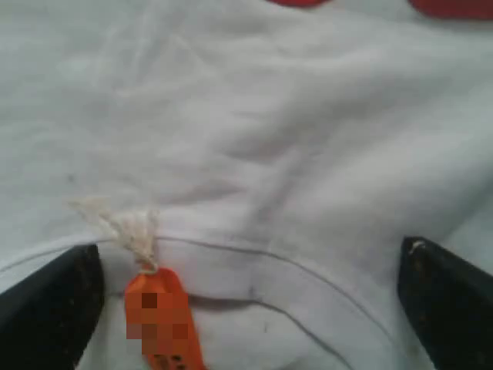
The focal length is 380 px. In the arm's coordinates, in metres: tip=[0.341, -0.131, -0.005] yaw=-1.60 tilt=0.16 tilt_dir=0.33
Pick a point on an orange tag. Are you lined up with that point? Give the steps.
Orange tag: at (161, 320)
Spot straight below the gripper: (251, 256)
Gap right in the image ≈ -0.027 m
Gap up in the image ≈ -0.015 m
Image right, in the arm's axes = (cos(yaw), sin(yaw)) = (cos(-1.60), sin(-1.60)) = (-0.029, -1.000)
Image up, in the arm's axes = (-sin(yaw), cos(yaw)) = (1.000, -0.029)
Move = gap right × image right + gap up × image up = -0.027 × (-0.029, -1.000) + (-0.015) × (1.000, -0.029) = (-0.014, 0.027) m
Goal = tip + move = (0.341, -0.131) + (-0.014, 0.027) = (0.327, -0.104) m
Length of the move = √((-0.014)² + 0.027²) = 0.030 m
Lined up (within 0.02 m)? 0.030 ≥ 0.02, so no
